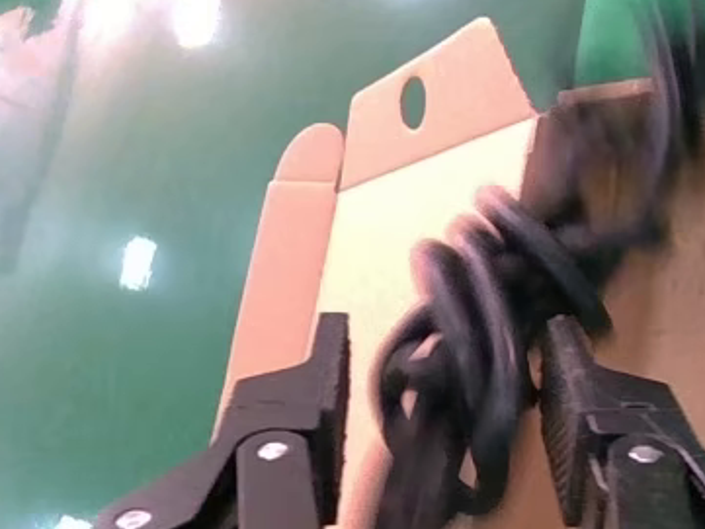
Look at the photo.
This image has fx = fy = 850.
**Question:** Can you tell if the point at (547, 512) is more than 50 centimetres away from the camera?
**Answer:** nope

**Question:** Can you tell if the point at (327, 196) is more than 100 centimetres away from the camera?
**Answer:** nope

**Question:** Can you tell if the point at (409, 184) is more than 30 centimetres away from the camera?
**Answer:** yep

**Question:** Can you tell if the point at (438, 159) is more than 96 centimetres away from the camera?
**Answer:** nope

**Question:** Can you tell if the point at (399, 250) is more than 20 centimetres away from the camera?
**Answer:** yep

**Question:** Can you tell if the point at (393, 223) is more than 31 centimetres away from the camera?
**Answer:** yep

